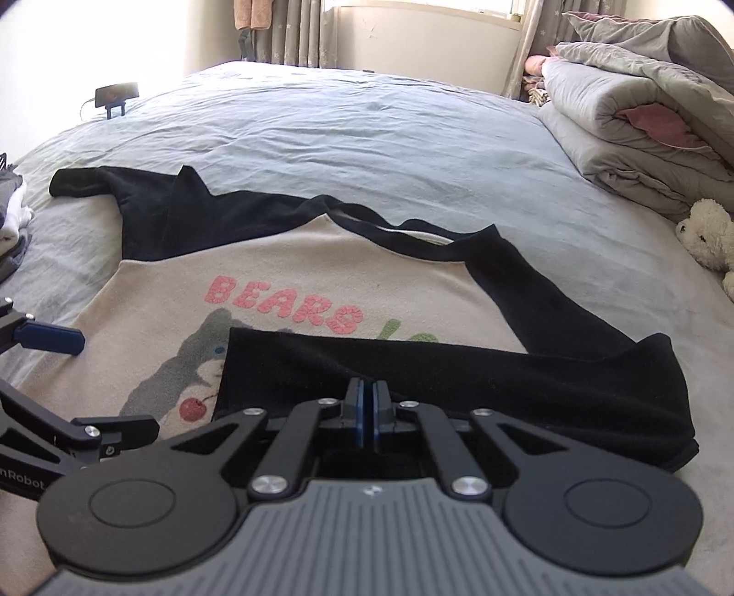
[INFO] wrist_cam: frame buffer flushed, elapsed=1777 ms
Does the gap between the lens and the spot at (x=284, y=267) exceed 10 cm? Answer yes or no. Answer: Yes.
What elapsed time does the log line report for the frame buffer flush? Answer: The log line reports an elapsed time of 1777 ms.
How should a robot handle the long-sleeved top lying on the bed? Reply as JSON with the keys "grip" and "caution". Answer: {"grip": "pinch a fold of the sleeve fabric gently", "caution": "move slowly so the cloth does not snag or stretch"}
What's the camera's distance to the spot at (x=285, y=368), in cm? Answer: 16.5
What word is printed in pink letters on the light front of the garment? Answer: BEARS
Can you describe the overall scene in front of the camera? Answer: A top with black sleeves and a cream front is spread out on a bed with a pale sheet, with one sleeve folded across the front. Black gripper parts fill the bottom of the view, and another robot arm pokes in from the left. Behind are folded bedding, a white fluffy toy at the right edge, and curtains by a window.
